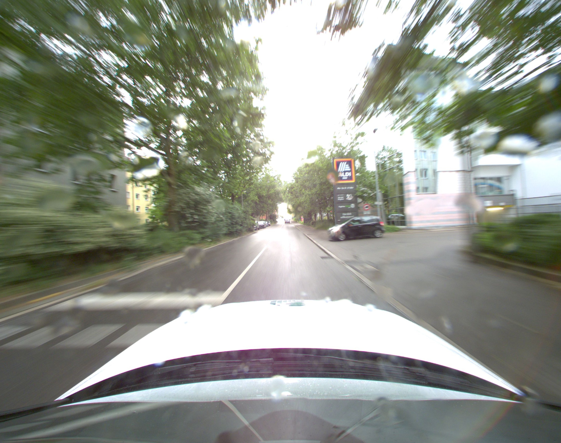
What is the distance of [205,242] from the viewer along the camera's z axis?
43.4 feet

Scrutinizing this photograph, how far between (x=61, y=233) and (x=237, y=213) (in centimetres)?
1703

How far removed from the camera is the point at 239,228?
778 inches

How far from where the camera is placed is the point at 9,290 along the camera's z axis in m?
4.06

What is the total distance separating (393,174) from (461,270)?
20.6m

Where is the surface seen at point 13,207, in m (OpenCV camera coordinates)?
(-5.88, -0.28, 4.55)

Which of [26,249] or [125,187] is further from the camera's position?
[125,187]

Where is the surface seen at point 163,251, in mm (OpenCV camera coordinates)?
(-5147, 1314, 8953)

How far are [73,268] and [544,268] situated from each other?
1089 cm

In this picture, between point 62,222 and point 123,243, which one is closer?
point 62,222

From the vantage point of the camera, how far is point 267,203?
65.4 meters

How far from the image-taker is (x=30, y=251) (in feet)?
14.1

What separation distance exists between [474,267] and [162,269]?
9.15 m

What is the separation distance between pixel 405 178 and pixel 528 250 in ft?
57.6

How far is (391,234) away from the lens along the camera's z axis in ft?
52.2

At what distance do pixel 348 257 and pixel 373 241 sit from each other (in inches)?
189

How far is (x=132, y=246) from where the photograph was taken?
6.95 m

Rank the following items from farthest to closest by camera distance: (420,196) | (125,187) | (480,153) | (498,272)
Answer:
(125,187)
(420,196)
(480,153)
(498,272)

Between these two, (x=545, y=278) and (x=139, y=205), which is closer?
(x=545, y=278)

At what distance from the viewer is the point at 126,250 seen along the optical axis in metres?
7.43

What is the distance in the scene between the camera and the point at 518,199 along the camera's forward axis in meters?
10.2

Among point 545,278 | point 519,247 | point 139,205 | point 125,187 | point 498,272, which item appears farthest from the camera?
point 139,205

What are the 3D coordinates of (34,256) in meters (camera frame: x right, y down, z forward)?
(-5.61, 0.79, 4.72)
